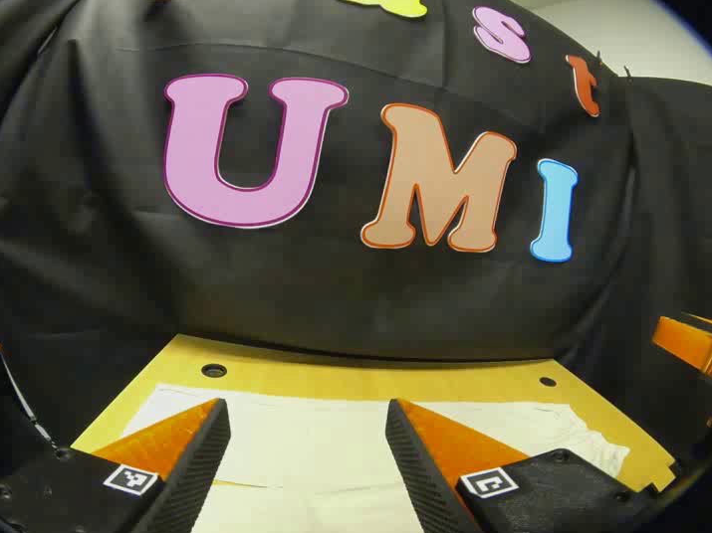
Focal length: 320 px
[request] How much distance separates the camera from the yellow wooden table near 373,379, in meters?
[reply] It's roughly 0.644 meters from the lens.
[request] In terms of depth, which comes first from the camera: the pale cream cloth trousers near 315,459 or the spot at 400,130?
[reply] The closer one is the pale cream cloth trousers near 315,459.
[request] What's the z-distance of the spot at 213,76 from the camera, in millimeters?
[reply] Close to 455 millimeters.
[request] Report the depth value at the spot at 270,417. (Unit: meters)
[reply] Close to 0.463 meters.
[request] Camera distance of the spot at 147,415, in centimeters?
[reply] The spot at 147,415 sits about 38.0 centimeters away.
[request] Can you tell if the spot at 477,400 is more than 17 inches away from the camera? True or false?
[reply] true
